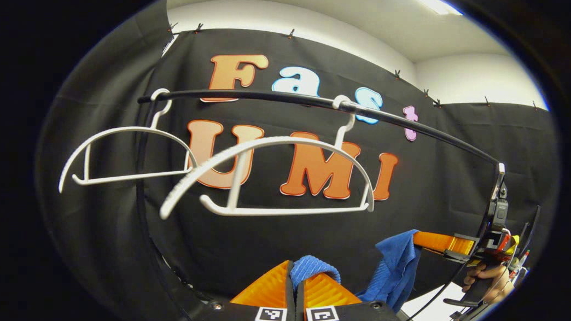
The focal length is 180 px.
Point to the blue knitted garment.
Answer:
(394, 272)

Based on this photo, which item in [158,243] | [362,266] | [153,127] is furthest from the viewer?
[362,266]

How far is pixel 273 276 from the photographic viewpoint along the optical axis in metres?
0.09

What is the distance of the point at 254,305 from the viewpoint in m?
0.06

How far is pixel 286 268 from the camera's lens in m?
0.11

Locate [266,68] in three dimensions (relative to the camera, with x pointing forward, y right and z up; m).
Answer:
(0.775, -0.107, 0.538)

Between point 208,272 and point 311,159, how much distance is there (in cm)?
89.6

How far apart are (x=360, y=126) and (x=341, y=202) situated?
1.495 ft

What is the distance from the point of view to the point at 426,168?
2.959ft

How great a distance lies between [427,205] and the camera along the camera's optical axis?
0.89m

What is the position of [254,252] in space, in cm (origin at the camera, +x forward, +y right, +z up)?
(73.3, -16.0, -50.3)

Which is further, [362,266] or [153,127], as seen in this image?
[362,266]

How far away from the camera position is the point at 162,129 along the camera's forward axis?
0.69 meters

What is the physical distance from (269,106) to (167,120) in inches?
20.19

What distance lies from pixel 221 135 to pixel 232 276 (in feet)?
2.74

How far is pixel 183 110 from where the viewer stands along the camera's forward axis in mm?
711

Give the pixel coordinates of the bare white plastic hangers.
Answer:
(271, 179)

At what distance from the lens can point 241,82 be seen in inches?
29.58

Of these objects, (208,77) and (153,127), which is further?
(208,77)
